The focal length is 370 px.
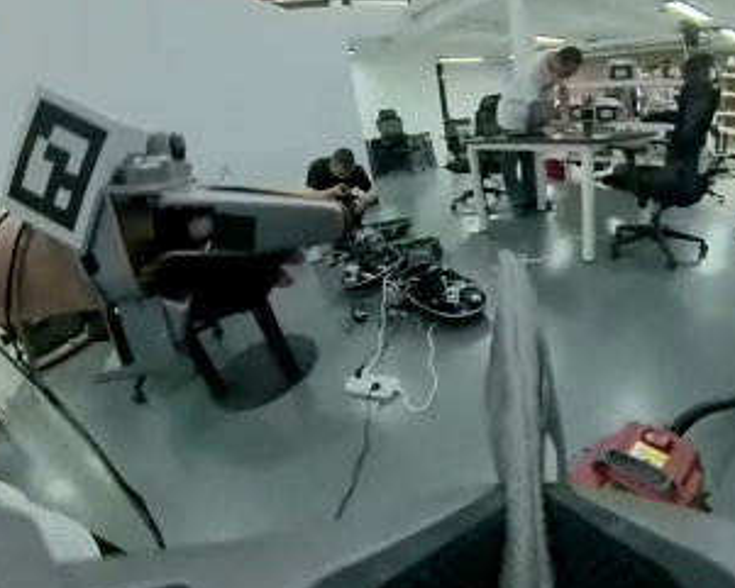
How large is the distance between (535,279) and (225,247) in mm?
2039

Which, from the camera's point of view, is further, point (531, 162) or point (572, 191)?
point (572, 191)

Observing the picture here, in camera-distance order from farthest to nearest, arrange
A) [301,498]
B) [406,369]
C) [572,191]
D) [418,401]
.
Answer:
[572,191]
[406,369]
[418,401]
[301,498]

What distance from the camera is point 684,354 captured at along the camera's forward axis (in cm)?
105.4

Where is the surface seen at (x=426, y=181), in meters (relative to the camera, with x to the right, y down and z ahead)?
(0.808, -1.701, 5.495)

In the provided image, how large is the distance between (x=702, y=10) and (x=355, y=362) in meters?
5.93

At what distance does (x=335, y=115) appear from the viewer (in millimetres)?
4211

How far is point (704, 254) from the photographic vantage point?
161.7cm

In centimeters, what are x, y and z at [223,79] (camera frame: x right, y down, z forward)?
(-154.6, -204.1, 359.1)

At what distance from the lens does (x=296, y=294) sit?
9.005 ft

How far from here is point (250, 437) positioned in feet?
5.04

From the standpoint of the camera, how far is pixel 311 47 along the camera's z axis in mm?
3914

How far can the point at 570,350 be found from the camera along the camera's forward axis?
134.9 centimetres

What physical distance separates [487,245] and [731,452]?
2167mm

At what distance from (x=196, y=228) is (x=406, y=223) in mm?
3195

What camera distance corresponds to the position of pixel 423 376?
1.52 m

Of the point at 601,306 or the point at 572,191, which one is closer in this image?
the point at 601,306

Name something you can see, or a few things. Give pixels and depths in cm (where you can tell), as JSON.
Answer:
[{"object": "dust bag", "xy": [521, 489]}, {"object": "vacuum", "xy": [643, 467], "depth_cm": 41.3}]
